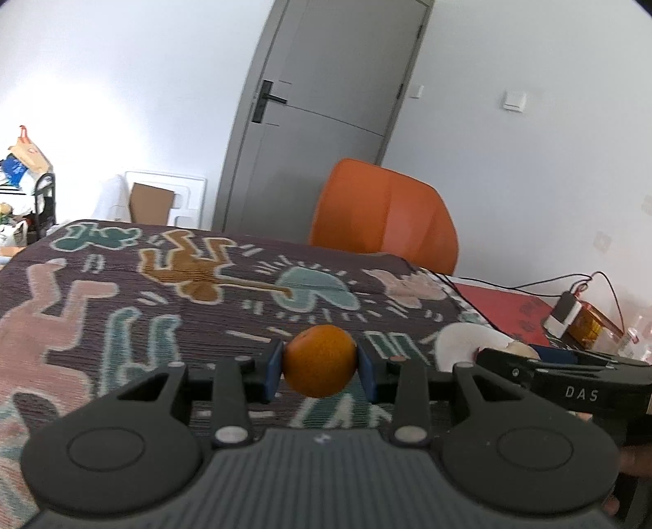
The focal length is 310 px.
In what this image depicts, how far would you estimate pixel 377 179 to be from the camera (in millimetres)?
813

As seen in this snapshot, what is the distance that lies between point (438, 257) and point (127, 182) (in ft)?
4.923

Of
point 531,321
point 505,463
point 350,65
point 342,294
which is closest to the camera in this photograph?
point 505,463

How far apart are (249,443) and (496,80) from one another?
1.430 metres

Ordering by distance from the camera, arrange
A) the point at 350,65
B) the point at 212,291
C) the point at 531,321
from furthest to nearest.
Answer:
the point at 350,65
the point at 531,321
the point at 212,291

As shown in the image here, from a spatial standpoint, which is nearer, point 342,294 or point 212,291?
point 212,291

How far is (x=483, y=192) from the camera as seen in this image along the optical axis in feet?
3.464

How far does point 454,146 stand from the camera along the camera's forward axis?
1.209 m

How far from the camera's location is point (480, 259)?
41.35 inches

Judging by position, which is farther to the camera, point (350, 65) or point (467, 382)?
point (350, 65)

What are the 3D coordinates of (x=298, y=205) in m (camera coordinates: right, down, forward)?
(-0.155, -0.340, 1.730)

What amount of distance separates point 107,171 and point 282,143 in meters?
0.976

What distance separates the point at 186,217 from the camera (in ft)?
4.955

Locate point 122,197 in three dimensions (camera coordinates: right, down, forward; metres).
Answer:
(-1.002, -0.340, 1.239)

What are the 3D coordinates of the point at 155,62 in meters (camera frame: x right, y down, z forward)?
(-0.838, -1.013, 1.096)

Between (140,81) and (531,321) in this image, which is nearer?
(531,321)

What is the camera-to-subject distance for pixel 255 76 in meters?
1.302

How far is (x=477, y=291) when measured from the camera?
0.606 m

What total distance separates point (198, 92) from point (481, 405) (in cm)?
163.9

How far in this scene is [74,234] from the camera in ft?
1.026

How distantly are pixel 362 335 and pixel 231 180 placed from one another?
4.656 feet

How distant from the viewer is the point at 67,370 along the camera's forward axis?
15.7 centimetres

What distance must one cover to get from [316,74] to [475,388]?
1.684 metres
